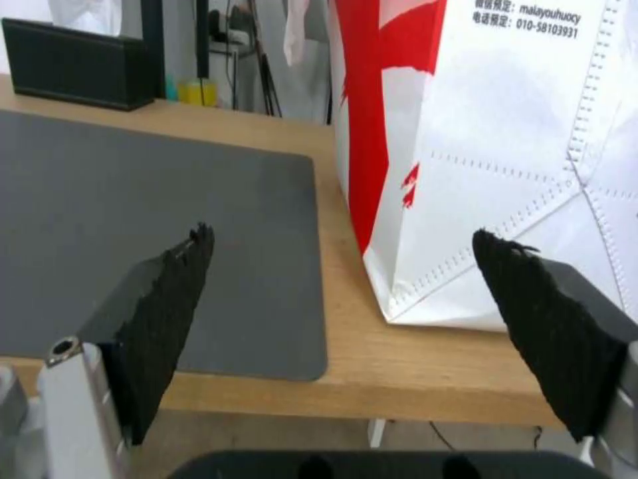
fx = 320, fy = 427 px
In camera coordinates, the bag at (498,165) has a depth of 18 cm.
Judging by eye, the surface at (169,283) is 10 cm from the camera.
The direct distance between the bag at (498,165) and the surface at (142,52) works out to 61 cm.
